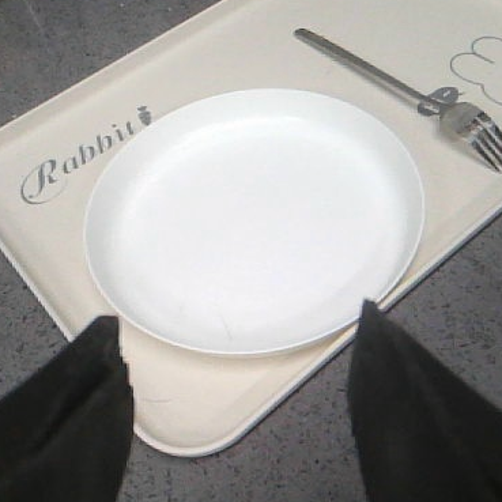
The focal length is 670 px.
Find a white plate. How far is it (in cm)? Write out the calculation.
Position in the image: (261, 210)
Opposite edges: (86, 222), (422, 222)
Size in the image = 422 - 86 = 336 px
Physical size ≈ 18.1 cm
Depth = focal length × physical size / size in the image = 670 × 18.1 / 336 = 36.1 cm
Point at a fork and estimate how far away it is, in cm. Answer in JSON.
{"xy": [467, 121], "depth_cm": 38.2}
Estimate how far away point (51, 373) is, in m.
0.094
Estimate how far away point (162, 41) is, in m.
0.485
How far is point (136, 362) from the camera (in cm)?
33.0
